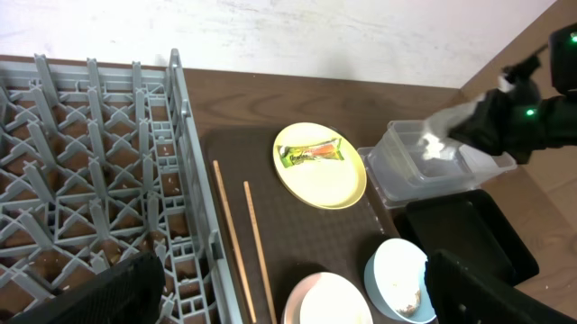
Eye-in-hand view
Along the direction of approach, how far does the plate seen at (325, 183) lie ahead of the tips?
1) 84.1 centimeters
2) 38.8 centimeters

2

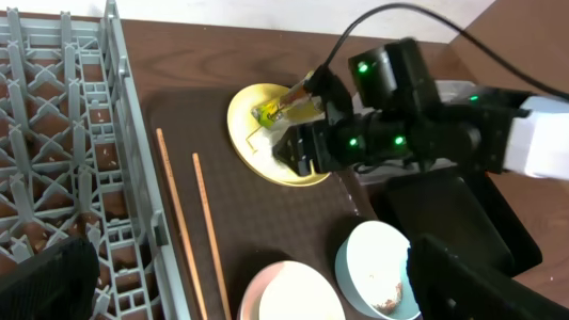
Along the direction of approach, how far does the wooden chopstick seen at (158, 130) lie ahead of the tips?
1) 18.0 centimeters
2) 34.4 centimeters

2

